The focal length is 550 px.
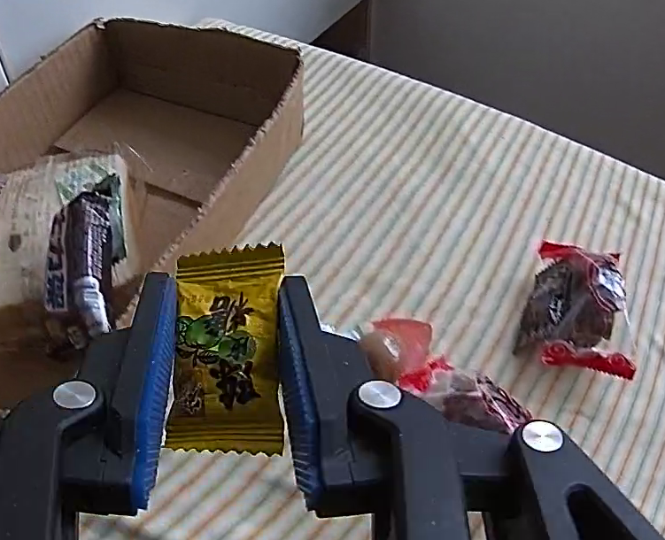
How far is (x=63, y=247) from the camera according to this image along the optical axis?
0.207 m

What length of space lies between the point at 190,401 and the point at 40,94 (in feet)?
0.960

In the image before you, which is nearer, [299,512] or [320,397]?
[320,397]

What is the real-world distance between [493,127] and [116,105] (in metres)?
0.272

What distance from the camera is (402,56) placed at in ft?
2.794

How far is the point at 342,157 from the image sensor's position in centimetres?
34.2

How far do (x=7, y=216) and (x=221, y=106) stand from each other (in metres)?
0.166

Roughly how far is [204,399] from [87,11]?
35.7cm

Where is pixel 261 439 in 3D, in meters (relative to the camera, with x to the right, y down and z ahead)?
(-0.013, 0.034, 0.105)

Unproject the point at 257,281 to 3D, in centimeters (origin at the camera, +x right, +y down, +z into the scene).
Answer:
(-1.6, 0.3, 11.7)

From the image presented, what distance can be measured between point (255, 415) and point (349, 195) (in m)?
0.233

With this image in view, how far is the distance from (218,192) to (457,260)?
0.455 ft

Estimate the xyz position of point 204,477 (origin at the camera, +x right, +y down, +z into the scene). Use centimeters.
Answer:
(-5.0, 9.2, 22.1)

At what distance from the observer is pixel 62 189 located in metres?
0.262

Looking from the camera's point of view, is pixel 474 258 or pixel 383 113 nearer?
pixel 474 258

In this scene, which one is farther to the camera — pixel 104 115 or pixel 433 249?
pixel 104 115

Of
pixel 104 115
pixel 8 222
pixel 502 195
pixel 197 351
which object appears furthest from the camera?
pixel 104 115

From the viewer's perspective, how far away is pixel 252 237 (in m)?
0.303

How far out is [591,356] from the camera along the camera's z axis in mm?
246

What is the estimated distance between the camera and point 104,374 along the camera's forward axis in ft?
0.276

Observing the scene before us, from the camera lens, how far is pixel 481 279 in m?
0.292

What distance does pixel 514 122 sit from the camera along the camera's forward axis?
1.207 ft

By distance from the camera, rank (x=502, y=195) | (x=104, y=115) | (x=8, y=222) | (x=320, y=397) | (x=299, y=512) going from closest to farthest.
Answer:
(x=320, y=397) → (x=299, y=512) → (x=8, y=222) → (x=502, y=195) → (x=104, y=115)
